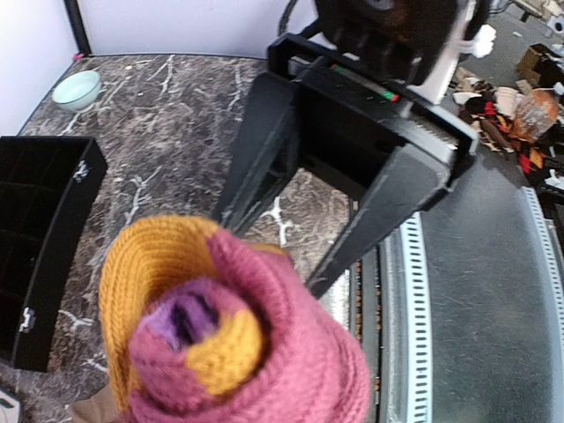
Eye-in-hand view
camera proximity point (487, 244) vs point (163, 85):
Point (487, 244)
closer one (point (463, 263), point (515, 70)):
Point (463, 263)
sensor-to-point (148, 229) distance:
6.0 cm
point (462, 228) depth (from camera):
46.4 cm
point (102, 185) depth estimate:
44.8 cm
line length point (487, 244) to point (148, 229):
57.1 cm
